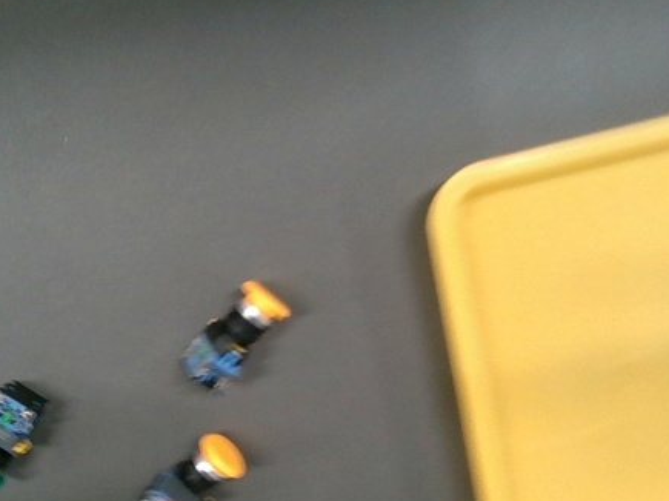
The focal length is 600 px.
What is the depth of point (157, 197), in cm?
42.9
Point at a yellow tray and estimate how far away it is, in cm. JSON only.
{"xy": [597, 257], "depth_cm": 42.7}
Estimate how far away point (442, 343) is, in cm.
44.5
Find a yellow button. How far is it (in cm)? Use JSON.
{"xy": [217, 449], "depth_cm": 44.6}
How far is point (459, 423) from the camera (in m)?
0.46
